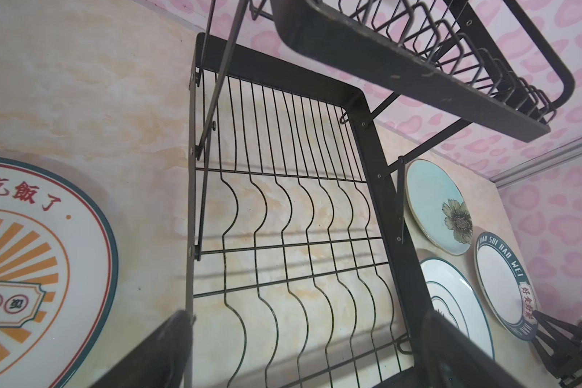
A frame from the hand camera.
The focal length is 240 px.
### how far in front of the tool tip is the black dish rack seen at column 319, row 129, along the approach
Approx. 36.9 cm

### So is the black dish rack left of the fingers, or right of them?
Right

